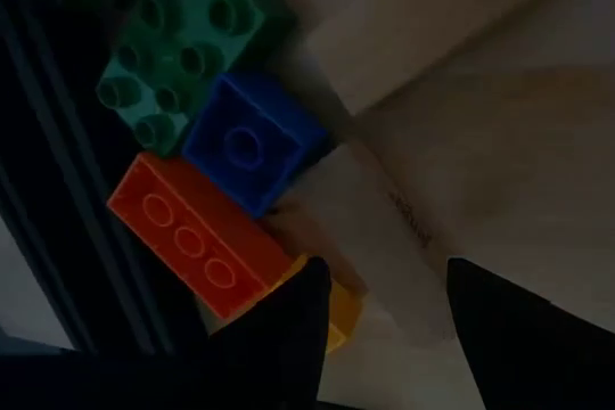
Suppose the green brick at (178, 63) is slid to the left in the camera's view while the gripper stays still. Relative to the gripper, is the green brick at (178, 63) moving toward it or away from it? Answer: away from it
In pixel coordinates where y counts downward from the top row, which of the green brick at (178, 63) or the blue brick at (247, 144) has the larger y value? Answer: the blue brick
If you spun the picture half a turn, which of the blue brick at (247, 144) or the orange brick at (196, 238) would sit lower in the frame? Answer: the blue brick
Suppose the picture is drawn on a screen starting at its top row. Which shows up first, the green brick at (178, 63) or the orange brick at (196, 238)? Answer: the green brick
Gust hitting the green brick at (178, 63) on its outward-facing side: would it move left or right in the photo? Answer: right
